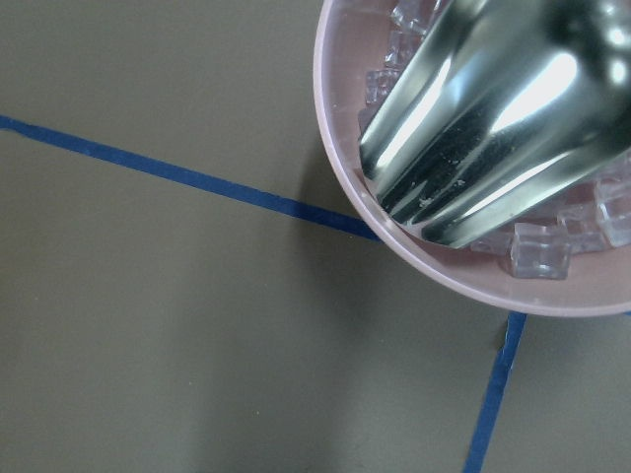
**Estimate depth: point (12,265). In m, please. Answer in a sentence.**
The distance from the camera to point (12,265) is 0.304 metres.

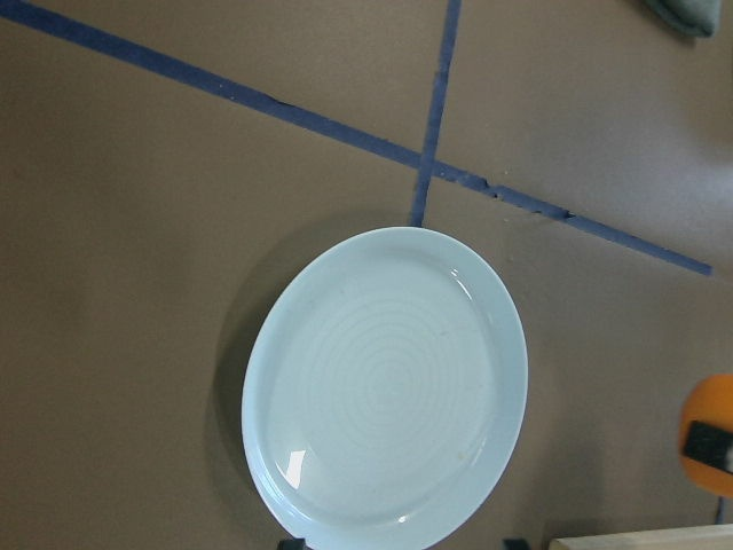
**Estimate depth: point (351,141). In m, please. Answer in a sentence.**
The distance from the camera to point (351,141) is 0.304 metres.

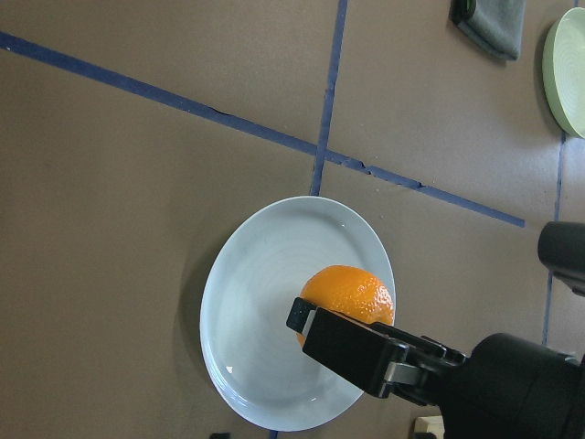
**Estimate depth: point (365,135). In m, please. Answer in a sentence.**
The distance from the camera to point (365,135) is 0.409 metres.

